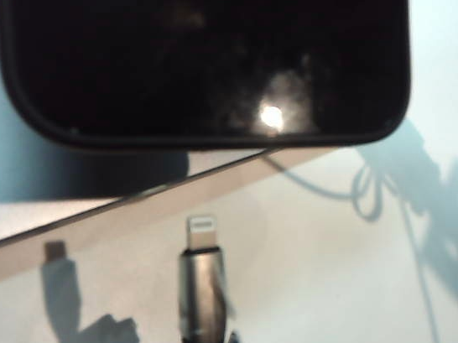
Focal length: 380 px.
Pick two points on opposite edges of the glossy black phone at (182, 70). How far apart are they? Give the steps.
True size ≈ 7.5 cm
Edges: (2, 70), (408, 70)
Size in pixels = 408 - 2 = 406 px
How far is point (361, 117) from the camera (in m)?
0.079
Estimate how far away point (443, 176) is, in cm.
29.0
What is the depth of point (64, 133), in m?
0.060
